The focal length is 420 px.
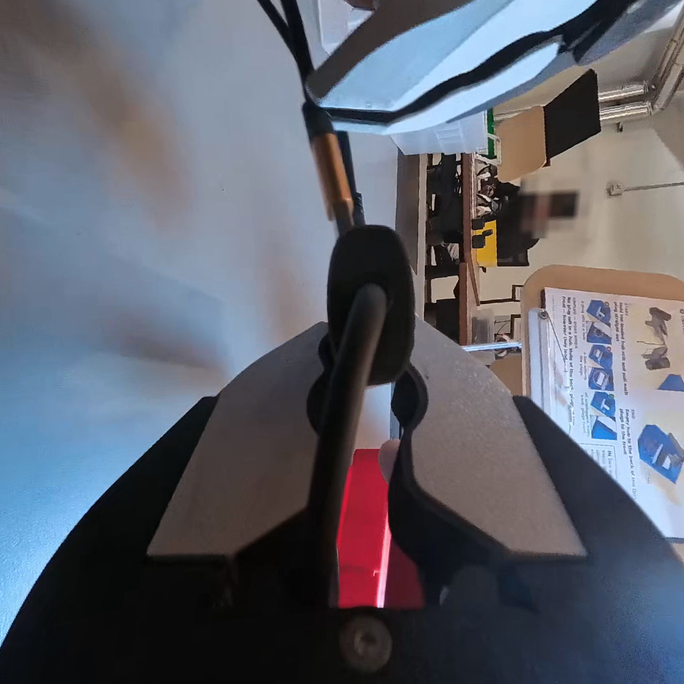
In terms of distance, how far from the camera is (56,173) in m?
0.117

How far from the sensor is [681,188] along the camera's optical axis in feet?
13.702

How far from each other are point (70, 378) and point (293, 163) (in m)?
0.176

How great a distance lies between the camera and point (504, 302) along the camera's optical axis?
3115mm

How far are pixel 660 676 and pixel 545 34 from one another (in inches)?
6.09

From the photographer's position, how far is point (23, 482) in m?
0.106

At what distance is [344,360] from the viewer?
70 mm

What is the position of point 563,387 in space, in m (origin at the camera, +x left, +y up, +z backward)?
(-0.262, -0.053, -0.469)

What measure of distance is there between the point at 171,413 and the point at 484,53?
0.483ft

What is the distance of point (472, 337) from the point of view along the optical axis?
1860 mm

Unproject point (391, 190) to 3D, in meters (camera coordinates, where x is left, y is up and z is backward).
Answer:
(-0.058, 0.169, -0.467)

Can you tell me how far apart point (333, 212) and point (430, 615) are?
0.284 ft

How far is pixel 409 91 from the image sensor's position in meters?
0.108

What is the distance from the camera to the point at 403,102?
0.367 ft

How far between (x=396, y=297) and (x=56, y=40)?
0.120 meters

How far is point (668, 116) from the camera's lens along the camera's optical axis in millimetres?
4358

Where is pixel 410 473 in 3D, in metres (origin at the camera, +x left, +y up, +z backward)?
(-0.013, -0.024, -0.074)
